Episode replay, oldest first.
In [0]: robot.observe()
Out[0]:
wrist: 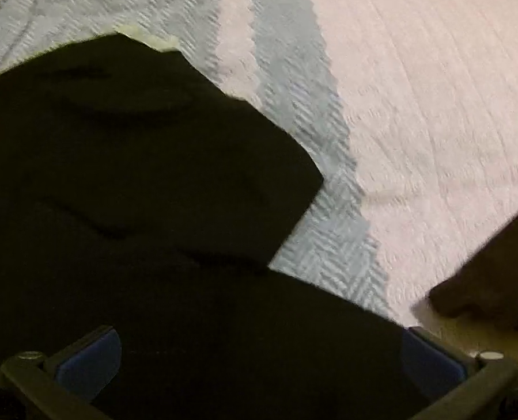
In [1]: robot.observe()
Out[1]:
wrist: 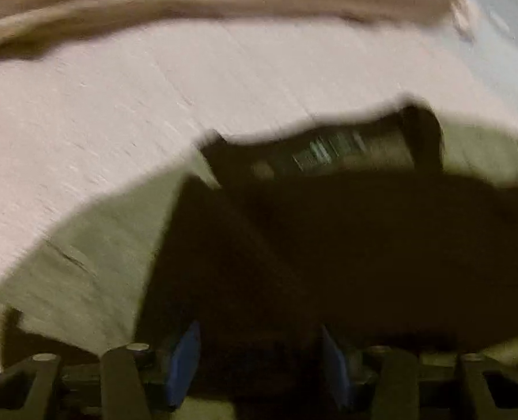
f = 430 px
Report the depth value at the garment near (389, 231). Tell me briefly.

Roughly 20.6 cm from the viewpoint.

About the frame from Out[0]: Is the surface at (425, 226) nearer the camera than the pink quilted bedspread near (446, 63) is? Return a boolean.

True

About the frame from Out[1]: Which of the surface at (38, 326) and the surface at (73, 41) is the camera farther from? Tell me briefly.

Looks like the surface at (73, 41).

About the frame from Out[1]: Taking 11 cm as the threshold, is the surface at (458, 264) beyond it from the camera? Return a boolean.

True

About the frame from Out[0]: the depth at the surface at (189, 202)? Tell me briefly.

Roughly 29.2 cm from the viewpoint.

